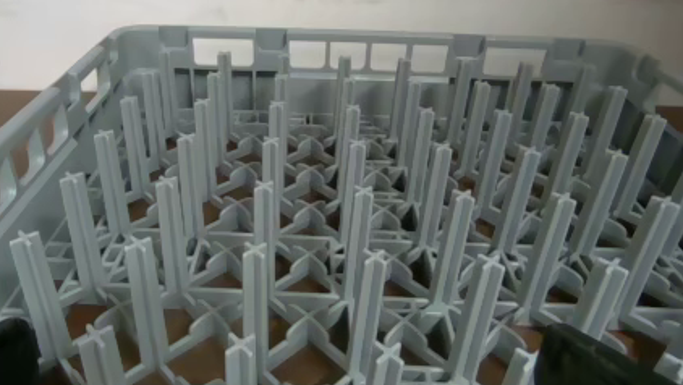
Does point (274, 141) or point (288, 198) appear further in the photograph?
point (288, 198)

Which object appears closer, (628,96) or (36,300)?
(36,300)

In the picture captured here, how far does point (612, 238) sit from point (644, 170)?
6.9 cm

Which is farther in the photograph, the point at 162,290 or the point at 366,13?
the point at 366,13

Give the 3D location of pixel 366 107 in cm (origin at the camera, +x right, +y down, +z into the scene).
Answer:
(2.4, -8.7, 53.5)

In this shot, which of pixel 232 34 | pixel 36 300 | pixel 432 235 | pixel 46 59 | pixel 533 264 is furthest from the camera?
pixel 46 59

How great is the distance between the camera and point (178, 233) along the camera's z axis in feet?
0.97

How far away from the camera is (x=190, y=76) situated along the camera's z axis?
1.692 ft

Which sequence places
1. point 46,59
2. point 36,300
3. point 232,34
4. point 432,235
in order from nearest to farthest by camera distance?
point 36,300 < point 432,235 < point 232,34 < point 46,59

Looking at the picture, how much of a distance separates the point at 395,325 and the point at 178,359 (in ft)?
0.40

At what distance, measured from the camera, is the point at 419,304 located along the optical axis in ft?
1.07

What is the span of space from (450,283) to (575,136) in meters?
0.16

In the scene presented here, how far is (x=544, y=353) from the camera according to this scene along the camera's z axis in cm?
10.0

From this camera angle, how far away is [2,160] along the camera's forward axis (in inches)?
11.28

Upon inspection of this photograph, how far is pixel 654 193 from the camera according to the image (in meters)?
0.46

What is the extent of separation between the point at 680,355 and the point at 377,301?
15.8 centimetres

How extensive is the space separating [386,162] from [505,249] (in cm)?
13.7

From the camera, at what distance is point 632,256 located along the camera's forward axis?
0.34 m

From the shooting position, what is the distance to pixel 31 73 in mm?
574

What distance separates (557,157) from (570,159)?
12 millimetres

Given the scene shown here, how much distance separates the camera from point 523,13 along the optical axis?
0.60 metres

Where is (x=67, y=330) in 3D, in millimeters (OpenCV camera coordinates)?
(-149, 75, 275)

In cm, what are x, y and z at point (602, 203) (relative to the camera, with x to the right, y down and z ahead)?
(16.8, 0.6, 36.2)
